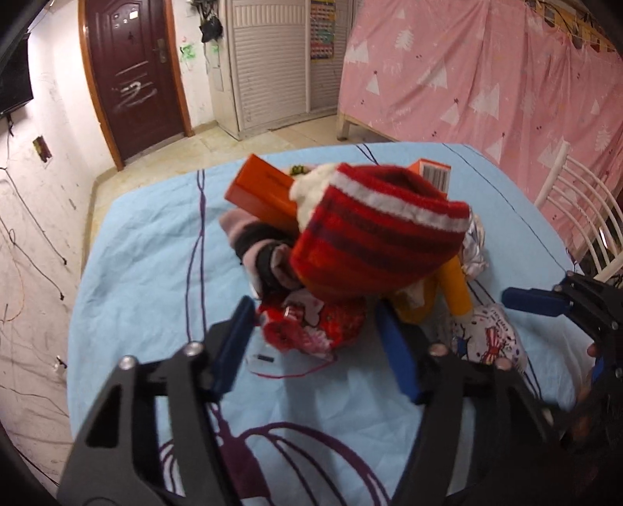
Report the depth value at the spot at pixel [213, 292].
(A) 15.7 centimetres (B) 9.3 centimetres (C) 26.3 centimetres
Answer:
(A) 15.7 centimetres
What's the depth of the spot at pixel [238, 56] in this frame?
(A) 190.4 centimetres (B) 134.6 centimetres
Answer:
(B) 134.6 centimetres
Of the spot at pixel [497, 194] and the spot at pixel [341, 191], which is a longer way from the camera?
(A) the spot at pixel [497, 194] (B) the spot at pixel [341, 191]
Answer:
(A) the spot at pixel [497, 194]
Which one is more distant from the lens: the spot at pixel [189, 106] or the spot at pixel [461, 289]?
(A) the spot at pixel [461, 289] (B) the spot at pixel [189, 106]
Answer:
(B) the spot at pixel [189, 106]
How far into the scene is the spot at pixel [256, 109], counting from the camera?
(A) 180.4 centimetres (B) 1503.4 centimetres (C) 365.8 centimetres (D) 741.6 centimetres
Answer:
(A) 180.4 centimetres
